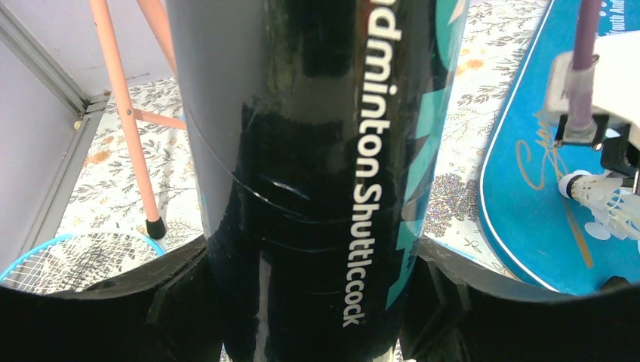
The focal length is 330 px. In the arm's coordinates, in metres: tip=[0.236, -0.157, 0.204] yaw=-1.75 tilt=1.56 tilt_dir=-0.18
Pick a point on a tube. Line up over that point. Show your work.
Tube: pixel (316, 188)
Spot straight below the gripper: (346, 332)
Gap right in the picture ≈ 0.011 m, ignoring height (the point only appears left of the landing spot because of the viewpoint)
Gap up in the picture ≈ -0.039 m, ignoring height (the point only appears above the landing spot because of the viewpoint)
Picture right, in the arm's axes = (cos(yaw), sin(yaw)) = (cos(-1.75), sin(-1.75)) = (-0.178, -0.984)
Picture up, in the arm's axes = (-sin(yaw), cos(yaw)) = (0.984, -0.178)
Move = gap right × picture right + gap up × picture up = 0.011 × (-0.178, -0.984) + (-0.039) × (0.984, -0.178) = (-0.040, -0.004) m
New position = tip + move = (0.236, -0.157) + (-0.040, -0.004) = (0.196, -0.161) m
Distance to move = √((-0.040)² + (-0.004)²) = 0.040 m
Already lined up (within 0.02 m)? 0.040 ≥ 0.02, so no
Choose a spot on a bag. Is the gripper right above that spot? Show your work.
Bag: pixel (520, 188)
Spot straight below the gripper: (346, 332)
Gap right in the picture ≈ 0.193 m
Gap up in the picture ≈ 0.133 m
Picture right, in the arm's axes = (cos(yaw), sin(yaw)) = (cos(-1.75), sin(-1.75)) = (-0.178, -0.984)
Picture up, in the arm's axes = (-sin(yaw), cos(yaw)) = (0.984, -0.178)
Move = gap right × picture right + gap up × picture up = 0.193 × (-0.178, -0.984) + 0.133 × (0.984, -0.178) = (0.097, -0.214) m
New position = tip + move = (0.236, -0.157) + (0.097, -0.214) = (0.333, -0.371) m
Distance to move = √(0.097² + (-0.214)²) = 0.235 m
Lined up (within 0.02 m)? 0.235 ≥ 0.02, so no
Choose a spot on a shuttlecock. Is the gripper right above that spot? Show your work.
Shuttlecock: pixel (607, 204)
Spot straight below the gripper: (346, 332)
Gap right in the picture ≈ 0.233 m
Gap up in the picture ≈ 0.081 m
Picture right, in the arm's axes = (cos(yaw), sin(yaw)) = (cos(-1.75), sin(-1.75)) = (-0.178, -0.984)
Picture up, in the arm's axes = (-sin(yaw), cos(yaw)) = (0.984, -0.178)
Move = gap right × picture right + gap up × picture up = 0.233 × (-0.178, -0.984) + 0.081 × (0.984, -0.178) = (0.038, -0.244) m
New position = tip + move = (0.236, -0.157) + (0.038, -0.244) = (0.274, -0.401) m
Distance to move = √(0.038² + (-0.244)²) = 0.247 m
Lined up (within 0.02 m)? 0.247 ≥ 0.02, so no
